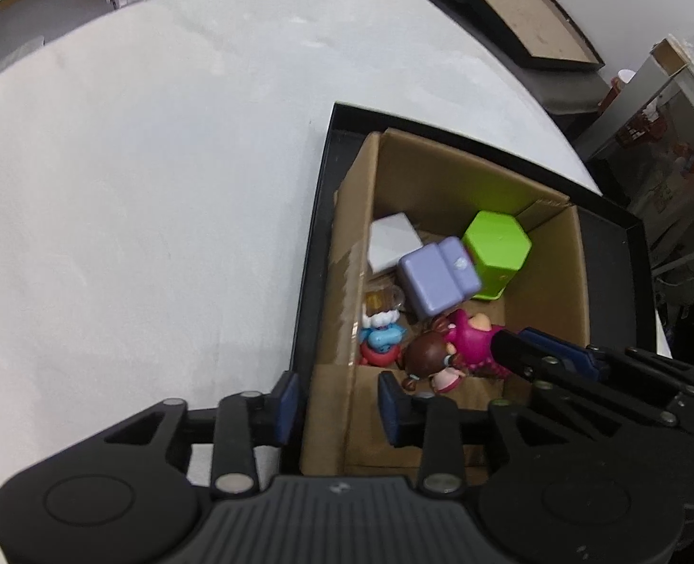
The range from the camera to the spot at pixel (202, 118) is 27.4 centimetres.
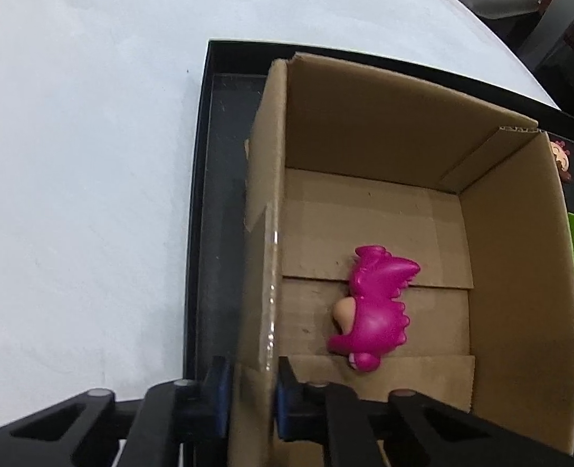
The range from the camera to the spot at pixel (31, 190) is 21.7 centimetres.
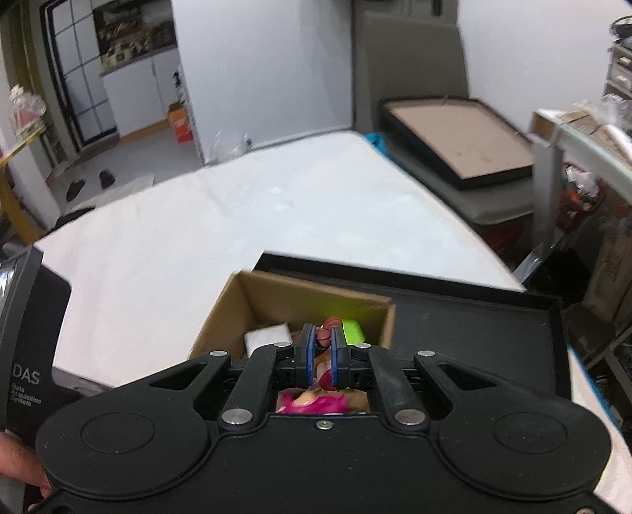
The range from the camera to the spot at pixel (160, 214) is 51.0 centimetres.
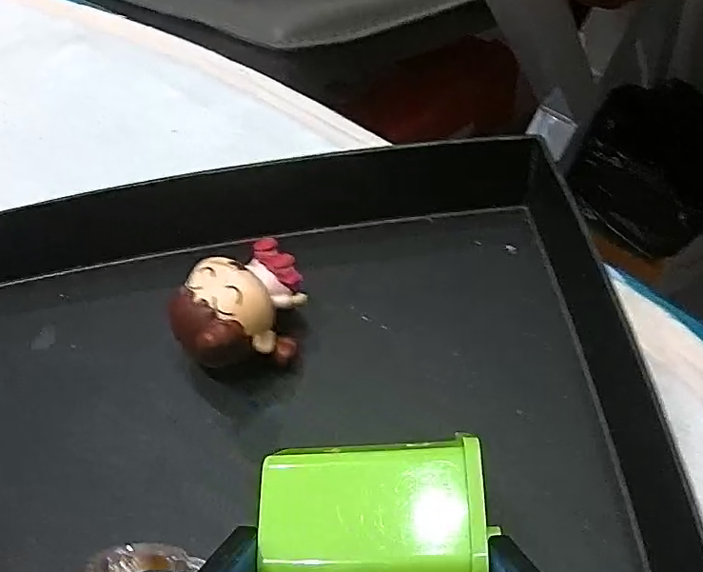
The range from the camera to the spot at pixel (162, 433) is 20.7 centimetres.
